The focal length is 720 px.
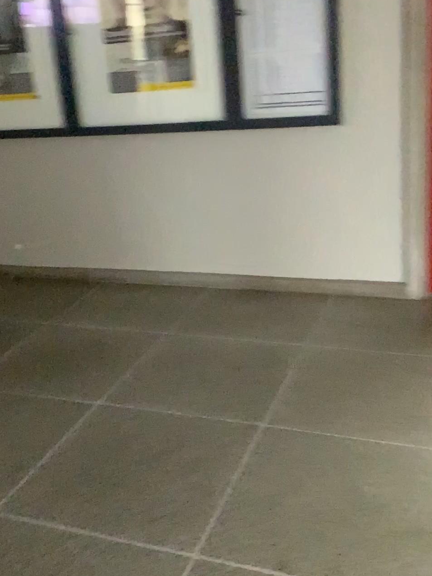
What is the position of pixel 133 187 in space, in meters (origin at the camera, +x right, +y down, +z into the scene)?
(-0.46, -0.57, 4.03)

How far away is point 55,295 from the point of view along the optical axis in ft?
13.3

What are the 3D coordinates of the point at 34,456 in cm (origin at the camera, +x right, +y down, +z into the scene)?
(-63, 59, 254)

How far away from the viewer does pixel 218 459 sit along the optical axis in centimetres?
247

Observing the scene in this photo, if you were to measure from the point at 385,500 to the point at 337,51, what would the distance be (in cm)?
212

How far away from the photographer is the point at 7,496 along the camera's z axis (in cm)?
233

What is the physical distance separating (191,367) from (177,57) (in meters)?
1.64

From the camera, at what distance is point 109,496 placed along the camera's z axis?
231cm

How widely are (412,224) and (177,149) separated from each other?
4.20ft

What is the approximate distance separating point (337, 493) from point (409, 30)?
213 centimetres

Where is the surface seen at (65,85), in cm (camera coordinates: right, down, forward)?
(-84, -113, 392)

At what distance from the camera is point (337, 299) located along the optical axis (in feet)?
12.3

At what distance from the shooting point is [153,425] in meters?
2.70

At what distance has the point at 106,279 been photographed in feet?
13.8

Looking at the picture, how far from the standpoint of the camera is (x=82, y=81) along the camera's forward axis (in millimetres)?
3899

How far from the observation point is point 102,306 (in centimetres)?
388

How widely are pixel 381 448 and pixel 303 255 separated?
1549 millimetres

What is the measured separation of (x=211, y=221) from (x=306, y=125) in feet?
2.43
